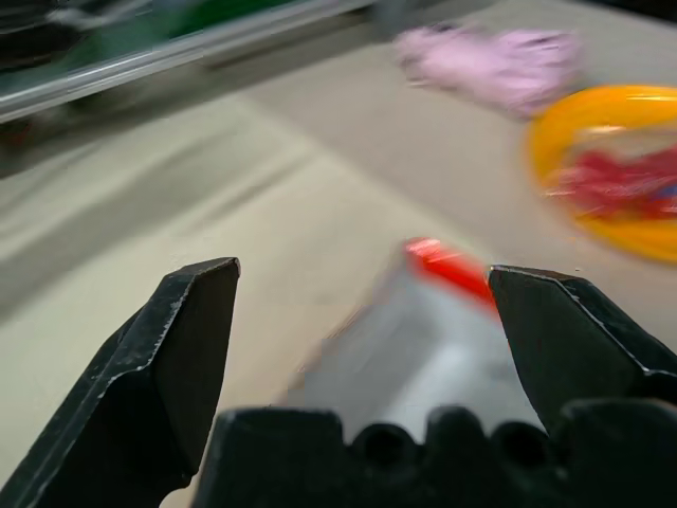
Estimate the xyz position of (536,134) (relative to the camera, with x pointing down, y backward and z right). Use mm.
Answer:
(-99, -352, 171)

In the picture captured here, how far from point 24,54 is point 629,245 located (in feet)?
1.625

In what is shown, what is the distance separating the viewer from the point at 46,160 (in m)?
0.418

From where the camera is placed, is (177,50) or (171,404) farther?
(177,50)

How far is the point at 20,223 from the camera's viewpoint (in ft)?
1.193

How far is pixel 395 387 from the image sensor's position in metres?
0.239

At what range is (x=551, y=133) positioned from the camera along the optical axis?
35.2cm

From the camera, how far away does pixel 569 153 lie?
0.337 meters

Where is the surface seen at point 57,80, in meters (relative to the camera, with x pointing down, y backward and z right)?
(-0.147, -0.358, -0.239)

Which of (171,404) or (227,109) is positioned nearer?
(171,404)

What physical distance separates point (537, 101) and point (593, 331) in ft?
1.169

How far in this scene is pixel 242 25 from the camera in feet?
1.287

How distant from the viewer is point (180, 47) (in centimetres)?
37.7

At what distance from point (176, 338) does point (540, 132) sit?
0.367m

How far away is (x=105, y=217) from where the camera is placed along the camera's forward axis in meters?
0.358

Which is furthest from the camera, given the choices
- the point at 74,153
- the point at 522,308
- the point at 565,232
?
the point at 74,153

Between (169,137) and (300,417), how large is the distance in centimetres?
42.8

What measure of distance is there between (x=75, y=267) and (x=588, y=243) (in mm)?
385

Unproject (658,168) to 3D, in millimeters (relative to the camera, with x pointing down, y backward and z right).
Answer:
(-56, -279, 218)

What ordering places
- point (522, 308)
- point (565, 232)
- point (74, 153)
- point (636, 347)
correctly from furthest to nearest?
point (74, 153), point (565, 232), point (522, 308), point (636, 347)

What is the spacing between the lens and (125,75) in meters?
0.375

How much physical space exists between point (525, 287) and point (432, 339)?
174mm
